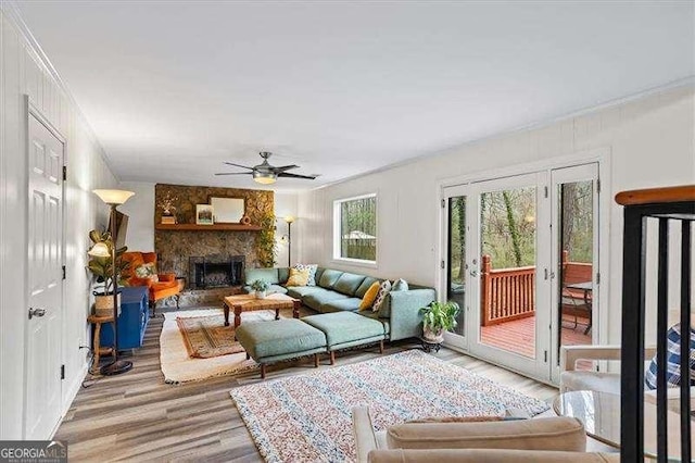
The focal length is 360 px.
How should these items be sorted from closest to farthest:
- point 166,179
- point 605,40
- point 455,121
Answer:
point 605,40, point 455,121, point 166,179

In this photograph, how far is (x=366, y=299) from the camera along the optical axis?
471 centimetres

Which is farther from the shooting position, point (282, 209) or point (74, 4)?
point (282, 209)

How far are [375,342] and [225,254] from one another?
4.83 meters

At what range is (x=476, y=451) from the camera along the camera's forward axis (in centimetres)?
101

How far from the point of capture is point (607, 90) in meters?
2.63

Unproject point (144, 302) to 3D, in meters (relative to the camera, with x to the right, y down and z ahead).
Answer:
(-2.67, 0.94, 4.68)

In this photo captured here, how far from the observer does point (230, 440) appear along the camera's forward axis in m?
2.41

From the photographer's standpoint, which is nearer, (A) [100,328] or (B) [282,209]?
(A) [100,328]

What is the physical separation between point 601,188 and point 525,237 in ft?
2.86

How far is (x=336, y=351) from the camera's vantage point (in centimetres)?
417

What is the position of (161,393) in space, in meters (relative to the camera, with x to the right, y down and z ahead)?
(-1.63, 1.42, 3.11)

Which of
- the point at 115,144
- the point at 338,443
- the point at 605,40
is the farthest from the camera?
the point at 115,144

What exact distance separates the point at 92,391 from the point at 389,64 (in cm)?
360

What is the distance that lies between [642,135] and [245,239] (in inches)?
284

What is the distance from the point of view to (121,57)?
216 centimetres

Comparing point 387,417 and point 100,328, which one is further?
point 100,328

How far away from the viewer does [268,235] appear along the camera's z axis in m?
8.30

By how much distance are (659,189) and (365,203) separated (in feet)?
19.1

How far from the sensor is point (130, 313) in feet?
13.0

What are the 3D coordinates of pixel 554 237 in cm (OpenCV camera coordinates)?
(197, 6, 338)

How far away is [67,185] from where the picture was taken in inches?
112

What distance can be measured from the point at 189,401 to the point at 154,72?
2554mm
